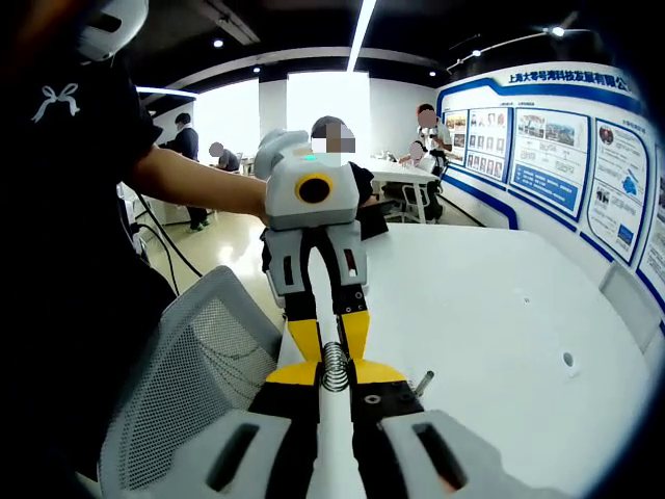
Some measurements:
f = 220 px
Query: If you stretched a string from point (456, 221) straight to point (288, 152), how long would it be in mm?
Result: about 3413 mm
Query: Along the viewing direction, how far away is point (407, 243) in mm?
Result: about 670 mm
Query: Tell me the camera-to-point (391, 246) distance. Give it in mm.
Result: about 651 mm
